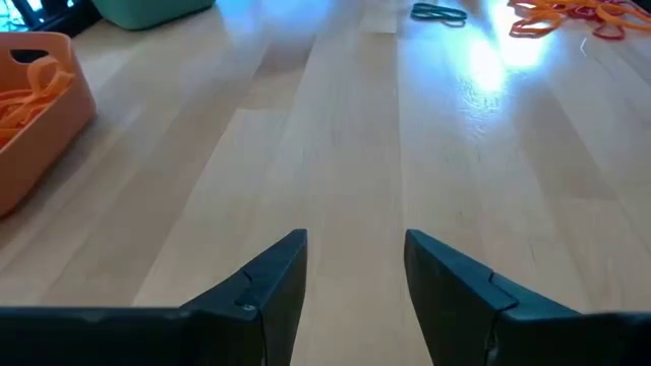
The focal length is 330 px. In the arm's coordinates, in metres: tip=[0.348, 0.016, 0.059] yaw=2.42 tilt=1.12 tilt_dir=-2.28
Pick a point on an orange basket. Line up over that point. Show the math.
Orange basket: at (33, 150)
Going straight down, the gripper lands at: (352, 322)
Gap right in the image ≈ -0.199 m
Gap up in the image ≈ 0.098 m
Image right, in the arm's axes = (cos(yaw), sin(yaw)) = (cos(2.42), sin(2.42)) = (-0.751, 0.661)
Image up, in the arm's axes = (-sin(yaw), cos(yaw)) = (-0.661, -0.751)
Move = gap right × image right + gap up × image up = -0.199 × (-0.751, 0.661) + 0.098 × (-0.661, -0.751) = (0.085, -0.205) m
Goal = tip + move = (0.348, 0.016) + (0.085, -0.205) = (0.433, -0.189) m
Distance to move = √(0.085² + (-0.205)²) = 0.222 m
Lined up to begin with (within 0.02 m)? 0.222 ≥ 0.02, so no
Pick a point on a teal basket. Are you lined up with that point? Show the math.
Teal basket: at (136, 14)
Going straight down, the gripper lands at: (352, 322)
Gap right in the image ≈ -0.229 m
Gap up in the image ≈ 0.334 m
Image right, in the arm's axes = (cos(yaw), sin(yaw)) = (cos(2.42), sin(2.42)) = (-0.751, 0.661)
Image up, in the arm's axes = (-sin(yaw), cos(yaw)) = (-0.661, -0.751)
Move = gap right × image right + gap up × image up = -0.229 × (-0.751, 0.661) + 0.334 × (-0.661, -0.751) = (-0.049, -0.402) m
Goal = tip + move = (0.348, 0.016) + (-0.049, -0.402) = (0.299, -0.386) m
Distance to move = √((-0.049)² + (-0.402)²) = 0.405 m
Lined up (within 0.02 m)? 0.405 ≥ 0.02, so no
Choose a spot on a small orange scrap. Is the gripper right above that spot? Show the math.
Small orange scrap: at (23, 103)
Going straight down, the gripper lands at: (352, 322)
Gap right in the image ≈ -0.228 m
Gap up in the image ≈ 0.141 m
Image right, in the arm's axes = (cos(yaw), sin(yaw)) = (cos(2.42), sin(2.42)) = (-0.751, 0.661)
Image up, in the arm's axes = (-sin(yaw), cos(yaw)) = (-0.661, -0.751)
Move = gap right × image right + gap up × image up = -0.228 × (-0.751, 0.661) + 0.141 × (-0.661, -0.751) = (0.078, -0.257) m
Goal = tip + move = (0.348, 0.016) + (0.078, -0.257) = (0.426, -0.241) m
Distance to move = √(0.078² + (-0.257)²) = 0.269 m
Lined up (within 0.02 m)? 0.269 ≥ 0.02, so no
